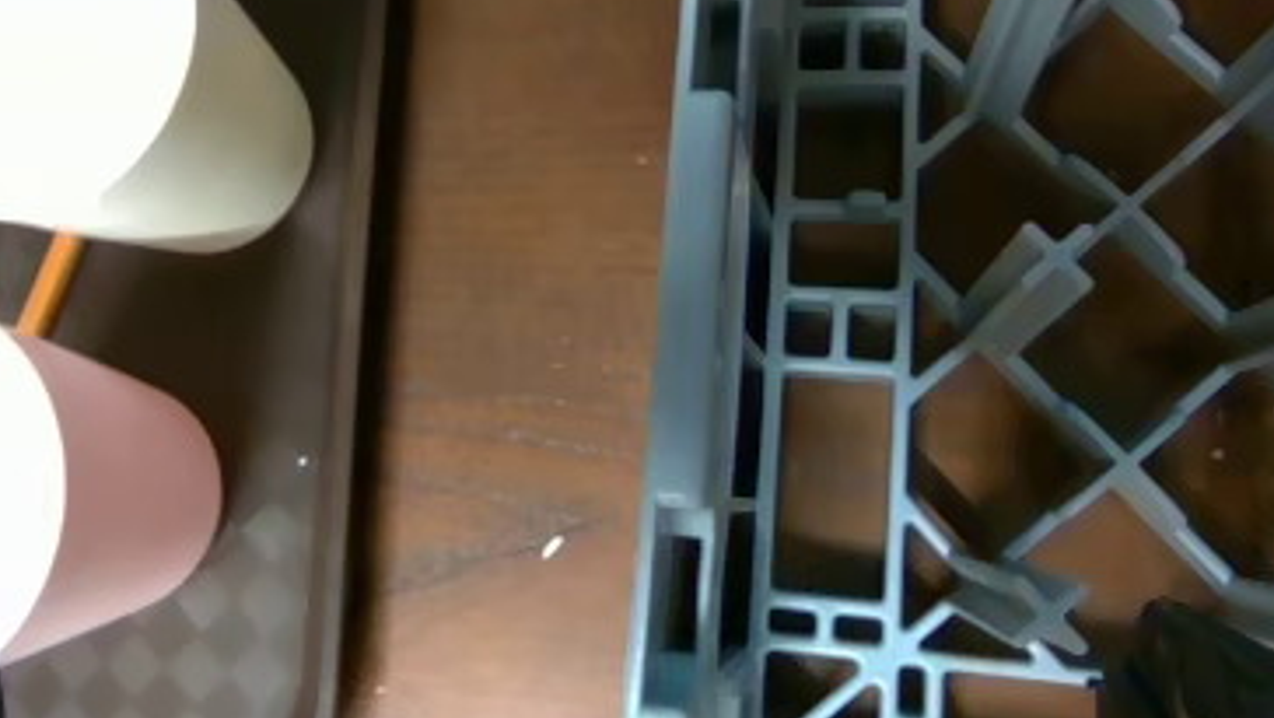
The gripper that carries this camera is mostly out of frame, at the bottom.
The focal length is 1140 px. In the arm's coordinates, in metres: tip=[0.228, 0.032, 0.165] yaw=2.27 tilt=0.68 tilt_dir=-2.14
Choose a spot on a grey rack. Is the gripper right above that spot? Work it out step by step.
Grey rack: pixel (1177, 190)
Spot straight below the gripper: (658, 636)
Error right in the image ≈ 0.104 m
Error up in the image ≈ 0.090 m
Image right, in the arm's axes = (cos(yaw), sin(yaw)) = (cos(2.27), sin(2.27)) = (-0.644, 0.765)
Image up, in the arm's axes = (-sin(yaw), cos(yaw)) = (-0.765, -0.644)
Move = error right * image right + error up * image up = 0.104 * (-0.644, 0.765) + 0.090 * (-0.765, -0.644) = (-0.136, 0.022) m
New position = tip + move = (0.228, 0.032) + (-0.136, 0.022) = (0.092, 0.054) m
Distance to move = sqrt((-0.136)^2 + 0.022^2) = 0.138 m
Lined up (within 0.02 m)? 0.138 >= 0.02, so no
